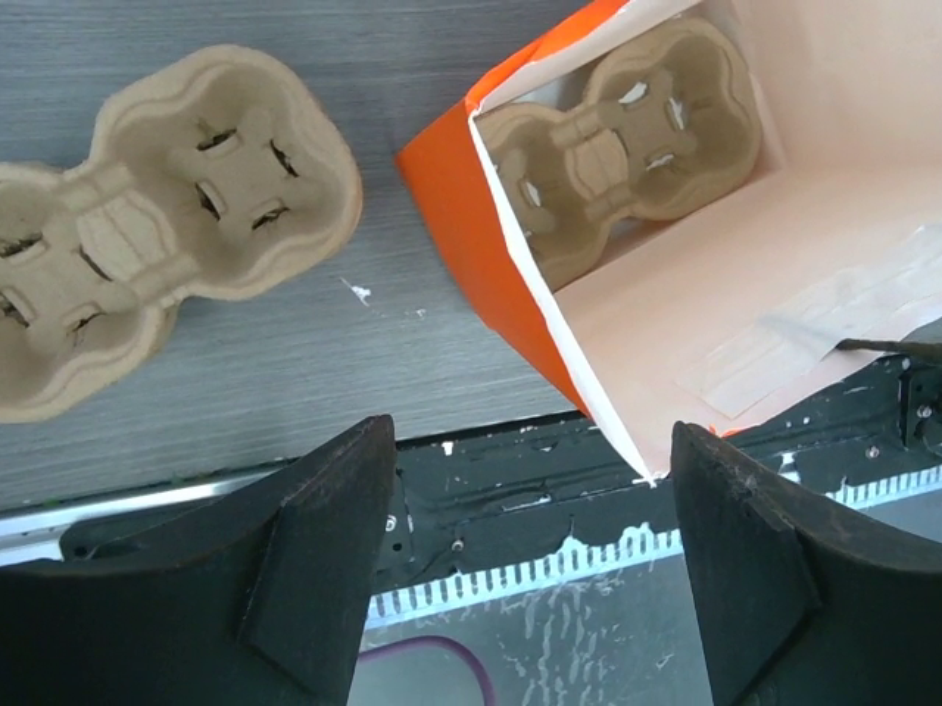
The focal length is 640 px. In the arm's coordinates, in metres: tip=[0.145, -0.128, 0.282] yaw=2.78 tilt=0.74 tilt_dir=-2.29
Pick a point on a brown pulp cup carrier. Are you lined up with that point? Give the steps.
Brown pulp cup carrier: at (648, 150)
Where the gripper would land if it went straight down: (409, 308)
Gap right in the image ~ 0.161 m
Gap up in the image ~ 0.100 m
Image right, in the arm's axes = (cos(yaw), sin(yaw)) = (cos(2.78), sin(2.78)) = (-0.935, 0.354)
Image up, in the arm's axes = (-sin(yaw), cos(yaw)) = (-0.354, -0.935)
Move = gap right * image right + gap up * image up = 0.161 * (-0.935, 0.354) + 0.100 * (-0.354, -0.935) = (-0.186, -0.037) m
New position = tip + move = (0.145, -0.128) + (-0.186, -0.037) = (-0.041, -0.165) m
Distance to move = sqrt((-0.186)**2 + (-0.037)**2) = 0.190 m
Lined up (within 0.02 m)? 0.190 >= 0.02, so no
